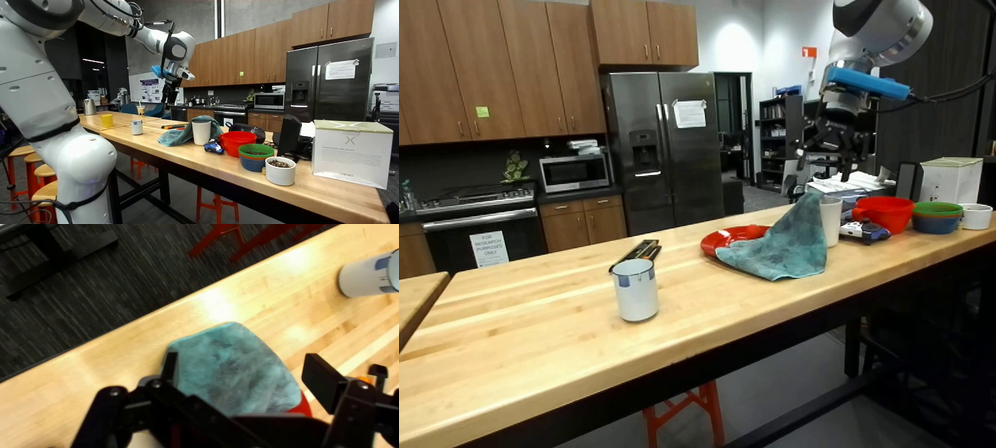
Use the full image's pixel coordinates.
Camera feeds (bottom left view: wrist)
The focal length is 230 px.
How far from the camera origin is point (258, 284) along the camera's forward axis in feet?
1.313

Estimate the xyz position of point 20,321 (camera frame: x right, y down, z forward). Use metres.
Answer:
(-0.862, -0.068, 1.104)

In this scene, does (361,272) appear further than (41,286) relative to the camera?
No

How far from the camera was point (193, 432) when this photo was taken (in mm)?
84

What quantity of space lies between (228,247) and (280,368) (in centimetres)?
123.7

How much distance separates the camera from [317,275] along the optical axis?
44.0cm

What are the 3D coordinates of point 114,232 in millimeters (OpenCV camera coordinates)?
(-443, -539, 1190)

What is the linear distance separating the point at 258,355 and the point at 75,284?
3.714 feet

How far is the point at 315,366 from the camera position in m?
0.145

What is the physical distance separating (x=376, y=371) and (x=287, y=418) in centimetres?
50.9

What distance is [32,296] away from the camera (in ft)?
3.665

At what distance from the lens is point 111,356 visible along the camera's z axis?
0.327 m

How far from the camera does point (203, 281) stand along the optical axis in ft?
4.584

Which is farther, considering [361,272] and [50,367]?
[361,272]

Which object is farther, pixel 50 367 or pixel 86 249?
pixel 86 249

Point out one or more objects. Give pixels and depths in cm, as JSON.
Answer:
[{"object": "teal-grey towel", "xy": [230, 364], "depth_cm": 36.4}]

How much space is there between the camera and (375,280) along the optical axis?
0.379 metres

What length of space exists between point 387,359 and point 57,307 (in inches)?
51.97
